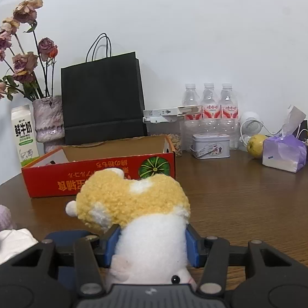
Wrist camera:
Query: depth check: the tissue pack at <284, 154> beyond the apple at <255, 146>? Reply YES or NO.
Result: NO.
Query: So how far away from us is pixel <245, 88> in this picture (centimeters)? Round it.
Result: 64 centimeters.
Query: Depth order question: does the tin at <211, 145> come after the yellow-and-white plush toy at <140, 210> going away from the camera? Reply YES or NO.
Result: YES.
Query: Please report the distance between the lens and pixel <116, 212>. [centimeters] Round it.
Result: 14 centimeters.
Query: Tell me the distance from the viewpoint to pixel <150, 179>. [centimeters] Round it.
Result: 16 centimeters.
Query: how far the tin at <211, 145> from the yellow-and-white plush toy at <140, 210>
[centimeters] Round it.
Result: 47 centimeters.
